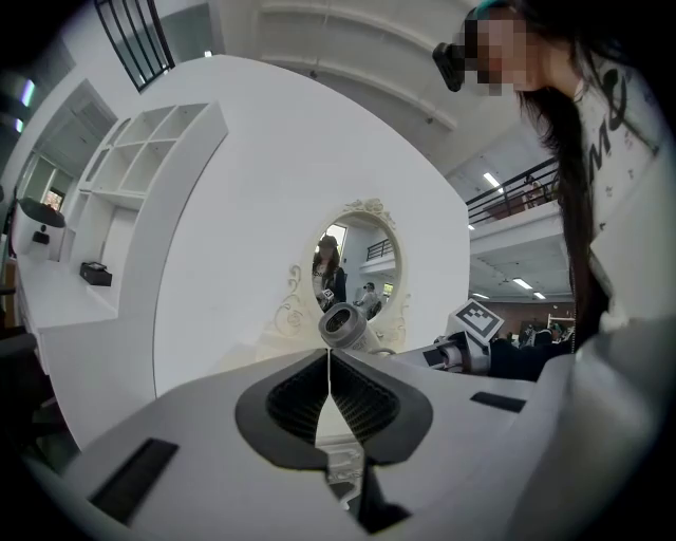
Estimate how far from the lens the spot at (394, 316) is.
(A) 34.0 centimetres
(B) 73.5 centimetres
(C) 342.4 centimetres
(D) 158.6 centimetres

(B) 73.5 centimetres

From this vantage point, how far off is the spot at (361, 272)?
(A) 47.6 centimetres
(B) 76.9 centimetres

(B) 76.9 centimetres

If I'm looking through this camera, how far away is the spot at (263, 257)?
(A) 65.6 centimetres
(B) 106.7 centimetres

(A) 65.6 centimetres

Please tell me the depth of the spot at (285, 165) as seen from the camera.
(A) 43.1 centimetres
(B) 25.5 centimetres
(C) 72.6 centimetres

(C) 72.6 centimetres

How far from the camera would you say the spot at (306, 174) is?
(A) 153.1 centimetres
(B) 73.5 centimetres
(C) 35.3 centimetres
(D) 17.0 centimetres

(B) 73.5 centimetres

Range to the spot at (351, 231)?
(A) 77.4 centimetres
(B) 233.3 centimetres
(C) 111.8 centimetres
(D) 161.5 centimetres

(A) 77.4 centimetres

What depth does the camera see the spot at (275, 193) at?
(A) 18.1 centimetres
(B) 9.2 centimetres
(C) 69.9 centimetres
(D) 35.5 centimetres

(C) 69.9 centimetres

